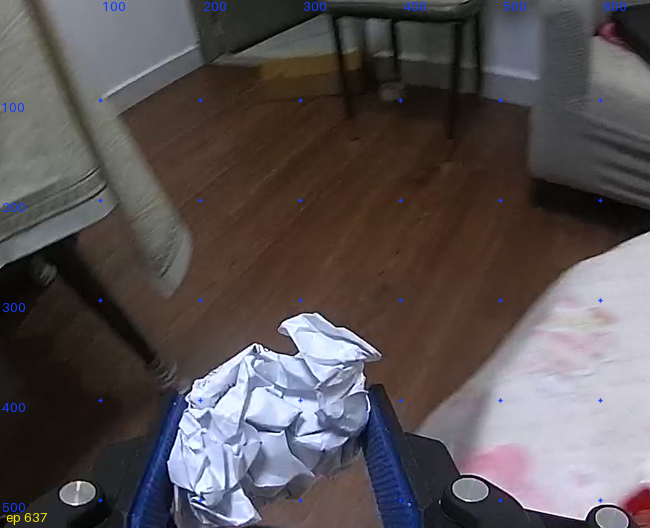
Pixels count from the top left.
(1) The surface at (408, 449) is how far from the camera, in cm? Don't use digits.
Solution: Nine centimetres
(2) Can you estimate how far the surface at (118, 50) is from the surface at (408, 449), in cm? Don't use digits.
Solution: Two hundred five centimetres
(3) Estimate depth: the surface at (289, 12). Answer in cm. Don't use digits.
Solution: Two hundred forty-four centimetres
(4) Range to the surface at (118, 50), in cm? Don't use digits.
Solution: One hundred seventy-three centimetres
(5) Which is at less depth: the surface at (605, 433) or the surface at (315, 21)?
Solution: The surface at (605, 433)
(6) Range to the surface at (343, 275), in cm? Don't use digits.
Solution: One hundred one centimetres
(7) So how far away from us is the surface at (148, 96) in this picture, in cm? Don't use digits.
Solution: One hundred ninety-five centimetres
